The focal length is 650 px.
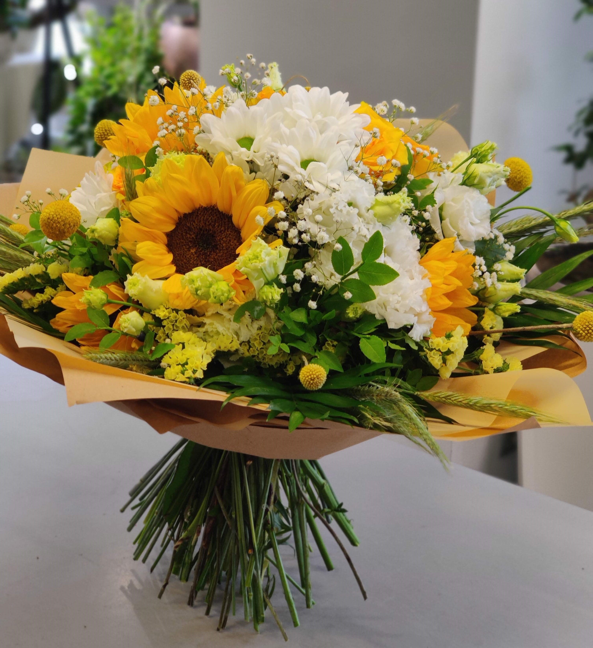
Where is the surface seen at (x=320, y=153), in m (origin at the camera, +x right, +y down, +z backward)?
(0.02, -0.16, -0.59)

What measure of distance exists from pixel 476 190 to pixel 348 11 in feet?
4.32

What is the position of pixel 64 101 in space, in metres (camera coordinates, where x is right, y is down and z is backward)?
(-1.59, -1.52, -4.45)

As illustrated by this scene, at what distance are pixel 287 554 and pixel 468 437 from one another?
38 cm

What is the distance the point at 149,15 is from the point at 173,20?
0.79 ft

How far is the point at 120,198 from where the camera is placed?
24.8 inches

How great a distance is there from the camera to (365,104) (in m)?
0.70

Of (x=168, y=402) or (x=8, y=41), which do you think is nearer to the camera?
(x=168, y=402)

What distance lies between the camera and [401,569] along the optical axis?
2.62 ft

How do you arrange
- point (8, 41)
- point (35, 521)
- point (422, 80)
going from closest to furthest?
point (35, 521)
point (422, 80)
point (8, 41)

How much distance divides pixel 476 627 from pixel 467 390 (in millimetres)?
278

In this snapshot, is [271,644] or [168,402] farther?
[271,644]

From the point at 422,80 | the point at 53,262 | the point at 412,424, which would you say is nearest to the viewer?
the point at 412,424

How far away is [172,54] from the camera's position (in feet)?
13.3

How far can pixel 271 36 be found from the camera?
2.01 meters

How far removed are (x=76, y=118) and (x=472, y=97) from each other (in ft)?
11.8

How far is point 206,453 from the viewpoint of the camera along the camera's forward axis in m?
0.75

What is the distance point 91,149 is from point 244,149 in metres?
4.26

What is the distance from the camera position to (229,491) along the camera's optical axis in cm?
73

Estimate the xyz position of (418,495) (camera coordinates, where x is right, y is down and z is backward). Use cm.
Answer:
(19, 26, -99)

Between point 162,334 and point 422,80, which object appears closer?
point 162,334

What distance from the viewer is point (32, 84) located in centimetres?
440

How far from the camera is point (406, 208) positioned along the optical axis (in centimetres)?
59
